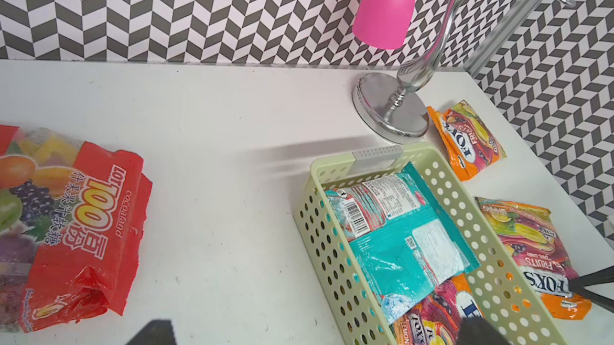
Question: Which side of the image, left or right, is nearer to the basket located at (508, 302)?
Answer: right

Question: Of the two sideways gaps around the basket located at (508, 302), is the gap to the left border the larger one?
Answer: yes

